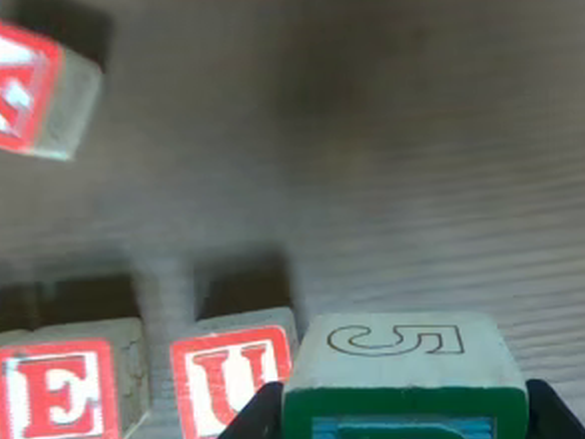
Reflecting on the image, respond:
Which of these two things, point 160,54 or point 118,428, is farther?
point 160,54

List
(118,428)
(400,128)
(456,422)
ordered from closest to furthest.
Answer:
(456,422)
(118,428)
(400,128)

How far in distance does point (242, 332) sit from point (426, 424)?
4.08 inches

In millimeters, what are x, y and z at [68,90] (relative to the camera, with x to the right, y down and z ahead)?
(-60, -35, 186)

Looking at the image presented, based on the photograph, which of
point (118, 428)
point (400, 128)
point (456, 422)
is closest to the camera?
point (456, 422)

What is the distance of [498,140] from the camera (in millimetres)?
197

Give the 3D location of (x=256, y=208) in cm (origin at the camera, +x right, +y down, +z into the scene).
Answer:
(-1.0, -0.4, 20.3)

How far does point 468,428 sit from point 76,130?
6.33 inches

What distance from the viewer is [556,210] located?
0.644 ft

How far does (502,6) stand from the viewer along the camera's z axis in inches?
7.70

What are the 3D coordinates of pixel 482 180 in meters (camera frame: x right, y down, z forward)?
(0.060, -0.012, 0.198)

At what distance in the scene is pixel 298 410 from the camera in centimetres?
7.6

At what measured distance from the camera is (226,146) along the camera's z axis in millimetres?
203

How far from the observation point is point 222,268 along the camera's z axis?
204mm

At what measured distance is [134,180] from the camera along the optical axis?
20.6 cm

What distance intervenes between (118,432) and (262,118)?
0.096 m

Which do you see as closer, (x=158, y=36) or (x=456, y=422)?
(x=456, y=422)

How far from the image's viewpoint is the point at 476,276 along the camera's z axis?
19.9 centimetres

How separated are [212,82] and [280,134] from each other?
2.6 cm

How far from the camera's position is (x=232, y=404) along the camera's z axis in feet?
0.573

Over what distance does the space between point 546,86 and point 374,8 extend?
60mm
